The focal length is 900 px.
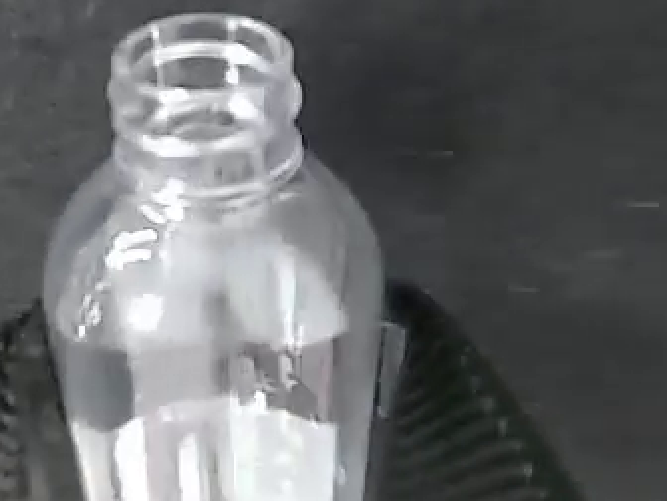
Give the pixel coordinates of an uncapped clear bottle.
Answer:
[209,195]

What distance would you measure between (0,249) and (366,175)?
0.224 ft

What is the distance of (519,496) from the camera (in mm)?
95

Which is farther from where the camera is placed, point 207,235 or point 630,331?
point 630,331

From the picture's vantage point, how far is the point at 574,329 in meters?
0.150

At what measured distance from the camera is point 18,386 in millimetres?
111

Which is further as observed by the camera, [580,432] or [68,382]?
[580,432]

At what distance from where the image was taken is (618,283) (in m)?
0.143

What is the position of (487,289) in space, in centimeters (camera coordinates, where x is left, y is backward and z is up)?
(-2.4, -14.7, -0.6)

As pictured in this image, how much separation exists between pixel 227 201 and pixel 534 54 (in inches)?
1.85

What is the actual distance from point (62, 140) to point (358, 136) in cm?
4.8

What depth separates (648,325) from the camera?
14.7 cm

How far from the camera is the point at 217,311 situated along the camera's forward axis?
109 mm

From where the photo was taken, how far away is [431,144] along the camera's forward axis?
133 millimetres

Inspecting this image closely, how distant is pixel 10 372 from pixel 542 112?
0.080 metres

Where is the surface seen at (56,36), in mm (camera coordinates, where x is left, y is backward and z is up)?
(41, -130, 32)

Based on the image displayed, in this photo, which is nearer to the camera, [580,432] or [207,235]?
[207,235]

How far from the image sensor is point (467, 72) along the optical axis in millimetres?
125
